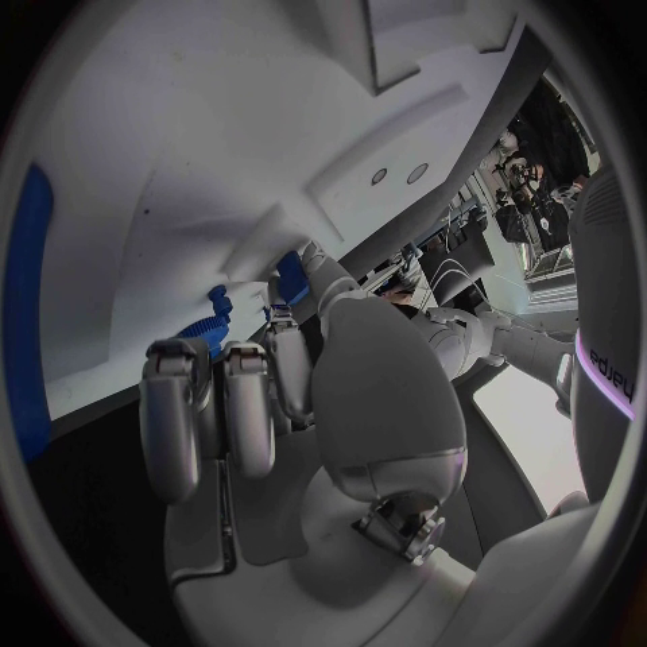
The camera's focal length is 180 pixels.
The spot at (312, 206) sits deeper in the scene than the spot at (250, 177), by 0.044 m.
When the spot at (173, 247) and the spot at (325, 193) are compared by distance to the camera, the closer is the spot at (173, 247).
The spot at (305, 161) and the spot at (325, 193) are 0.021 m apart.
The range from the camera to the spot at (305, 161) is 0.071 m.
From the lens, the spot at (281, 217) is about 0.089 m away.
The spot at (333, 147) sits 0.071 m from the camera.
